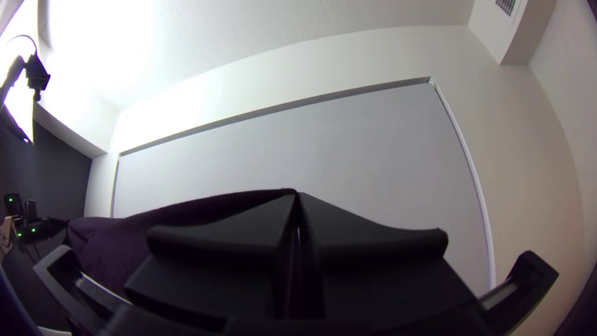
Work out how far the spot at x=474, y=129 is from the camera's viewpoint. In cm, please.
Approx. 66.3cm.

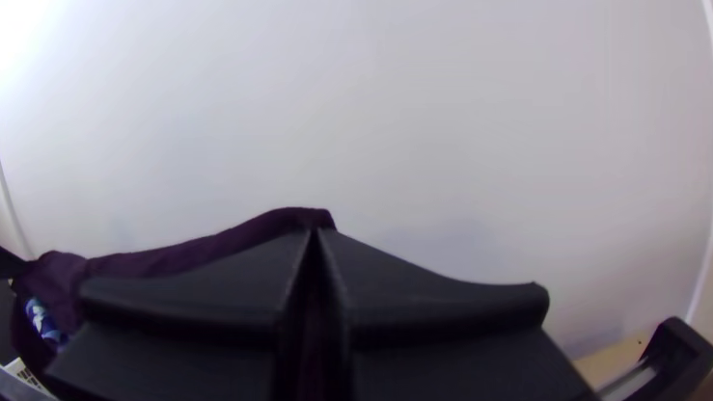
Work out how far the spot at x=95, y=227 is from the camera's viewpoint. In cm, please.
Approx. 58.8cm.

